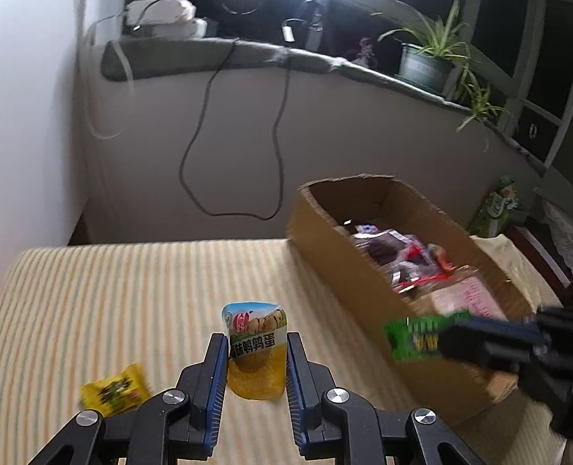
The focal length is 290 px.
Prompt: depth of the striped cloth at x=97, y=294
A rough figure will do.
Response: The depth is 20 centimeters.

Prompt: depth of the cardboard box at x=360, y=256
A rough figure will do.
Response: The depth is 22 centimeters.

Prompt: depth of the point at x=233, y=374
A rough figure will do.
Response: The depth is 11 centimeters.

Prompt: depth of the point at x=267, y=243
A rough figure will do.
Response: The depth is 30 centimeters.

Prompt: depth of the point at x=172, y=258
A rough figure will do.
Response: The depth is 25 centimeters.

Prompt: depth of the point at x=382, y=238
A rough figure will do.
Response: The depth is 25 centimeters.

